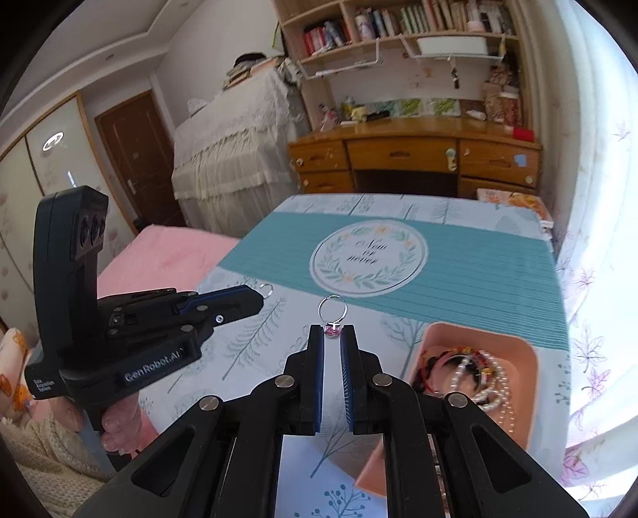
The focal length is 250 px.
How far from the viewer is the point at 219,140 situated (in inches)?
53.80

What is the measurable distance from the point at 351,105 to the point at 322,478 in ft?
5.363

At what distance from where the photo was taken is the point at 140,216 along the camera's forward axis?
240.0 centimetres

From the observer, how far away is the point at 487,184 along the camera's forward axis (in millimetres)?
753

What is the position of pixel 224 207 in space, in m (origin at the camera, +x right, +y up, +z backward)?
(-0.764, 0.488, -1.611)

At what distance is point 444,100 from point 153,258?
1798 mm

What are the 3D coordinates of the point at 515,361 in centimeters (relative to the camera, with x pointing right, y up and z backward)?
(20.1, -9.5, -19.5)

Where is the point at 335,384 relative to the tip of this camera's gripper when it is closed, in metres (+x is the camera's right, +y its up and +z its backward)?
(0.006, -0.087, -0.126)

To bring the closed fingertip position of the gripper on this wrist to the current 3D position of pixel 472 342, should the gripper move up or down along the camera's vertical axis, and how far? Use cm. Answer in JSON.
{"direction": "down", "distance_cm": 3.5}

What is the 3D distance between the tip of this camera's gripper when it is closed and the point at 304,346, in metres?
0.189

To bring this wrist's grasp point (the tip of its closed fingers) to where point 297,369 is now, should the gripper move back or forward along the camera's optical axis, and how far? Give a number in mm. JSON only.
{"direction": "back", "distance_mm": 42}

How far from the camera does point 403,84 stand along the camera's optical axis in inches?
41.17

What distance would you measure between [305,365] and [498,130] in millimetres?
1109

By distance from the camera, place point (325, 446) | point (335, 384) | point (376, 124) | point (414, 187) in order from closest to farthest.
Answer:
point (325, 446), point (335, 384), point (414, 187), point (376, 124)

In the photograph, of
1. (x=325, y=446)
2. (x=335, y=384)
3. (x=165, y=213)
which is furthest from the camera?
(x=165, y=213)

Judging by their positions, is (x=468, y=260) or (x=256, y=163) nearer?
(x=468, y=260)

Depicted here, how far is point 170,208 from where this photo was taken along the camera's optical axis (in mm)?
2724

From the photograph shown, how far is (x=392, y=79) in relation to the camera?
3.467 feet

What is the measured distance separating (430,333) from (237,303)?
18.6cm

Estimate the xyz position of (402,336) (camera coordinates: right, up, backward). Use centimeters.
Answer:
(8.8, -7.5, -28.0)

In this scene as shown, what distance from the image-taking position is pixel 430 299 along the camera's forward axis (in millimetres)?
307

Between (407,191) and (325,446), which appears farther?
(407,191)

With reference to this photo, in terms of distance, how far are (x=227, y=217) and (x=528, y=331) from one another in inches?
72.25

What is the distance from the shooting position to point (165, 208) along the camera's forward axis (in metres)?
2.676

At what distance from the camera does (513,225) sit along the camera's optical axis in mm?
367

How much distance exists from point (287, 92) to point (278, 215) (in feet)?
3.201

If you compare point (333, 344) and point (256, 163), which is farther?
point (256, 163)
